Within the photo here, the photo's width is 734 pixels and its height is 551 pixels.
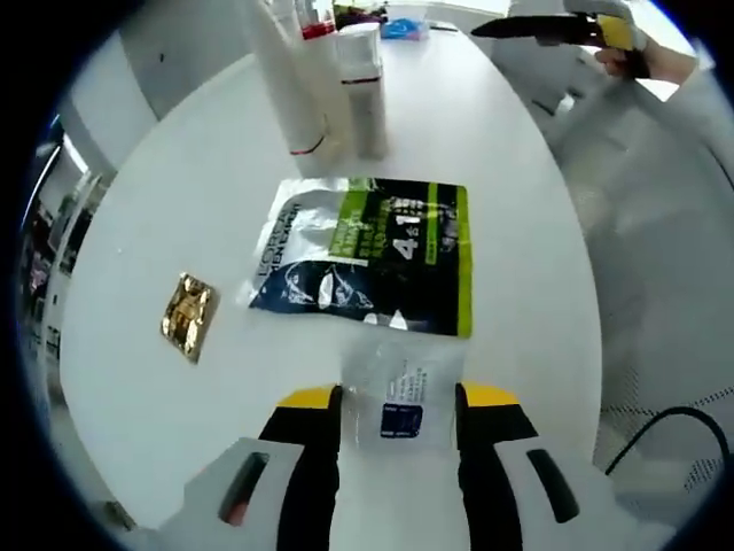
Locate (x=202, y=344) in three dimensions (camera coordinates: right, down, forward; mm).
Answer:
(-144, 48, 141)

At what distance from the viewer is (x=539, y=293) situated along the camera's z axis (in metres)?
0.149

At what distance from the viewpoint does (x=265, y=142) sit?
0.227 meters

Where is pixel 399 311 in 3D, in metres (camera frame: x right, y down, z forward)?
(0.006, 0.017, 0.145)

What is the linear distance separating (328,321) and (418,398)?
0.071 metres

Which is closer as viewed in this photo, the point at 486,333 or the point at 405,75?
the point at 486,333

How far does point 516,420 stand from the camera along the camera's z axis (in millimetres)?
73

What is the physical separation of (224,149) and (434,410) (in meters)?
0.373

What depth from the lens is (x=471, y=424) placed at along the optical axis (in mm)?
77

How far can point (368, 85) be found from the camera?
12.7 cm

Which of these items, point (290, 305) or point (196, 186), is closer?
point (290, 305)

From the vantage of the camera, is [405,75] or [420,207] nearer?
[420,207]

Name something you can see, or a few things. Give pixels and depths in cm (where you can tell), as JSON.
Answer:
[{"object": "dark green-and-silver pouch", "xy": [367, 255], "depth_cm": 15.8}, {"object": "bottles", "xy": [327, 80], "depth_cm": 13.5}, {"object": "little gold packet", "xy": [188, 316], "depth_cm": 14.9}, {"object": "small clear sachet", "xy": [401, 390]}, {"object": "white table", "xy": [172, 207]}]

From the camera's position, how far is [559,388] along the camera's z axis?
0.123 m

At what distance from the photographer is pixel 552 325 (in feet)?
0.458

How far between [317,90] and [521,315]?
0.710 ft

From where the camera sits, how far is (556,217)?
17.3 cm

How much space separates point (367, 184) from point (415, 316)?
11.1 cm
